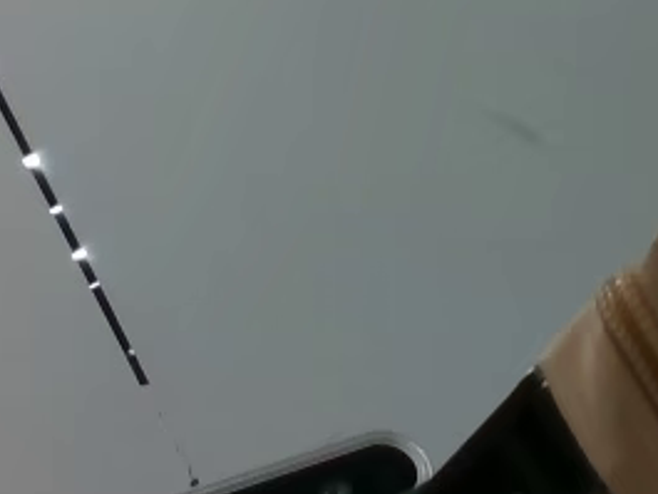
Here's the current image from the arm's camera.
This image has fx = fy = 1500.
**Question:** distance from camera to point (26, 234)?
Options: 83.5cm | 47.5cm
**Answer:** 83.5cm

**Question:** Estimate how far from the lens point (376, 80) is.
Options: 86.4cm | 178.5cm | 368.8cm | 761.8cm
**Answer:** 86.4cm

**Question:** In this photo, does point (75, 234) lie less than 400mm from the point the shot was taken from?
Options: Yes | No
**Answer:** No

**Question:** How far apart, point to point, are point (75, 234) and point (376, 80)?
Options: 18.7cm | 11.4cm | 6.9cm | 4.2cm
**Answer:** 18.7cm

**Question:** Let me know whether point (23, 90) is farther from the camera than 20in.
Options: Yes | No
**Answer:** Yes

